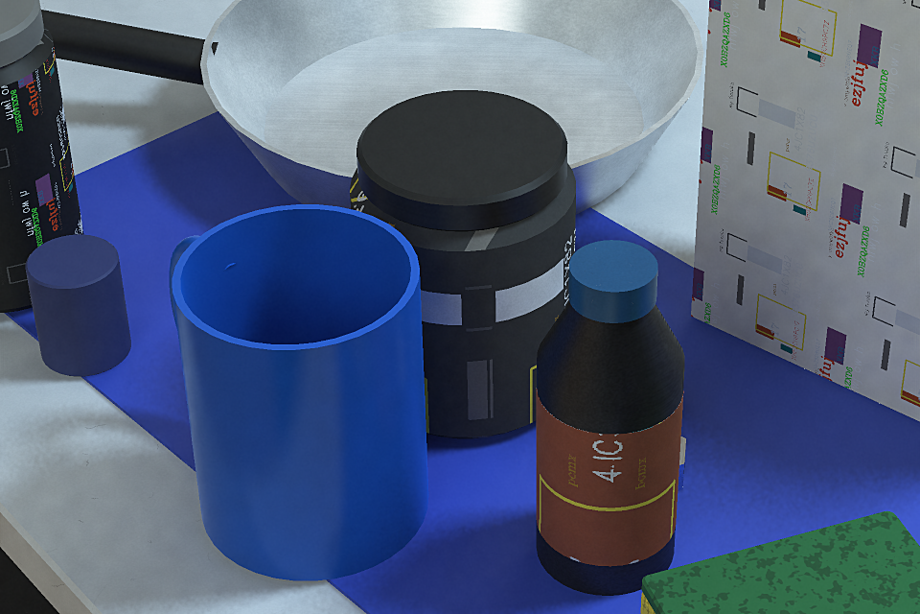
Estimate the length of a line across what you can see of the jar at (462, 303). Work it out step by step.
Actual span ≈ 13.7 cm
Opposite edges: (462, 90), (462, 437)
Span in the image = 437 - 90 = 347 px
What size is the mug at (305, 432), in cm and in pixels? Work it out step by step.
Actual span ≈ 13.9 cm
Opposite edges: (288, 206), (317, 580)
Span in the image = sqrt((317 - 288)^2 + (580 - 206)^2) = 375 px
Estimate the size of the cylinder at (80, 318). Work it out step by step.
Actual span ≈ 5.9 cm
Opposite edges: (67, 235), (89, 375)
Span in the image = sqrt((89 - 67)^2 + (375 - 235)^2) = 142 px
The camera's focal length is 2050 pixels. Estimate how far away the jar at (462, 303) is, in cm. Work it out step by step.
Depth = focal length * actual span / span in the image = 2050 * 13.7 / 347 = 80.9 cm
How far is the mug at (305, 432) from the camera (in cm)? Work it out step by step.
Depth = focal length * actual span / span in the image = 2050 * 13.9 / 375 = 76.0 cm
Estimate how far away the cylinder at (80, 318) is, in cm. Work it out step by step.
Depth = focal length * actual span / span in the image = 2050 * 5.9 / 142 = 85.2 cm
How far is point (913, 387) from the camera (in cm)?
81.6
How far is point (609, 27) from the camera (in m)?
1.047
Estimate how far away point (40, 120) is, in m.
0.849
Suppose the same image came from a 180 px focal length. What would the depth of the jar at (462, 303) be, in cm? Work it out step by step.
Depth = focal length * actual span / span in the image = 180 * 13.7 / 347 = 7.1 cm
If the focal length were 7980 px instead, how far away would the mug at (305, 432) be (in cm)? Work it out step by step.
Depth = focal length * actual span / span in the image = 7980 * 13.9 / 375 = 295.8 cm
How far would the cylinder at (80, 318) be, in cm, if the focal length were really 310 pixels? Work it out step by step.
Depth = focal length * actual span / span in the image = 310 * 5.9 / 142 = 12.9 cm
